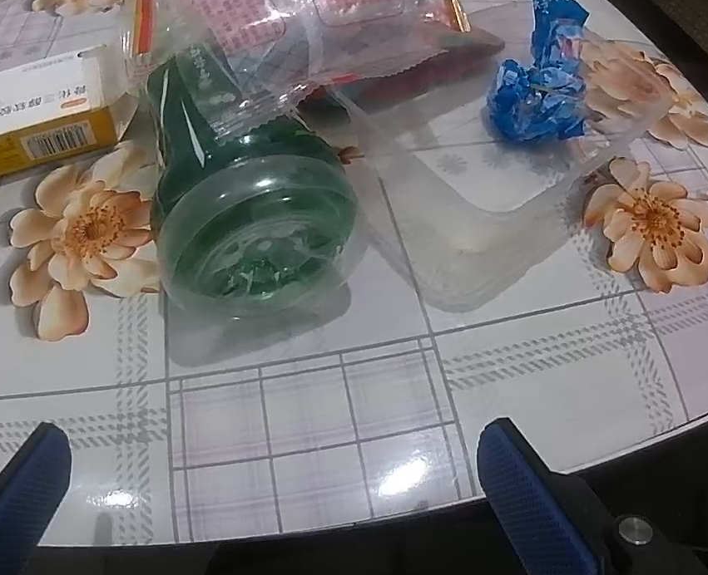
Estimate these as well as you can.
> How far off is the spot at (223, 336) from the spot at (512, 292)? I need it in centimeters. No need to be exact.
12
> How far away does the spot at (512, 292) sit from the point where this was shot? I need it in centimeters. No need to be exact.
20
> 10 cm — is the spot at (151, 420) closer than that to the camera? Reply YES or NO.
NO
